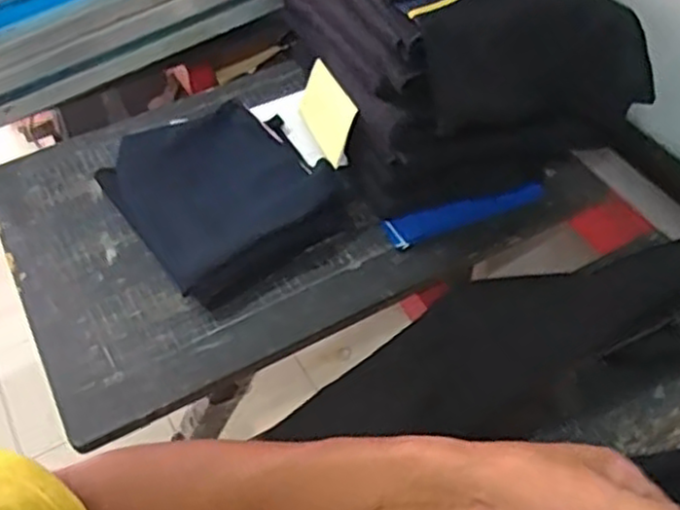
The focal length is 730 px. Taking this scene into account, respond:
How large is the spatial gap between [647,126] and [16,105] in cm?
72.8

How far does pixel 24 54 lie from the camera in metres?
0.821

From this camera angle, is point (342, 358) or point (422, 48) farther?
point (342, 358)

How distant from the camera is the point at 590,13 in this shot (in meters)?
0.572

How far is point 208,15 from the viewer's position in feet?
2.950

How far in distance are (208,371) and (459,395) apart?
223 mm

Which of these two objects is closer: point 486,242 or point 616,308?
point 616,308

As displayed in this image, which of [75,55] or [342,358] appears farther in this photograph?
[75,55]

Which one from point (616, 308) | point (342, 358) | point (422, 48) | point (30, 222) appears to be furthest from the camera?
point (30, 222)

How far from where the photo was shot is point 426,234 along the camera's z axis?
735 millimetres

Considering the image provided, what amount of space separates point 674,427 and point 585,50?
1.045 feet

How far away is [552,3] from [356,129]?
0.210 meters

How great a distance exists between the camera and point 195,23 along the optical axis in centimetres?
90.0

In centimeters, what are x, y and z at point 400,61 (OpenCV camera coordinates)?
(4.7, -15.1, 57.0)

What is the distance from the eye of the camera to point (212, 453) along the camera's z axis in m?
0.411

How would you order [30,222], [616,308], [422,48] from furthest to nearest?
[30,222] > [616,308] > [422,48]

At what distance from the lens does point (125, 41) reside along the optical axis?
867 mm

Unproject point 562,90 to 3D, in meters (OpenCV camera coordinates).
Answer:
(0.183, -0.135, 0.599)

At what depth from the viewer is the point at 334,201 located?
0.715 m

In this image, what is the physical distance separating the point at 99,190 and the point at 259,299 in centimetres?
25.3

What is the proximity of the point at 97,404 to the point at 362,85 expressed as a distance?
1.200 ft

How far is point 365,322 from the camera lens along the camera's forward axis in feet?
2.305

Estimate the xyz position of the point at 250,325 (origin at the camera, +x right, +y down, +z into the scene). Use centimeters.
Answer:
(-8.4, 6.6, 68.6)
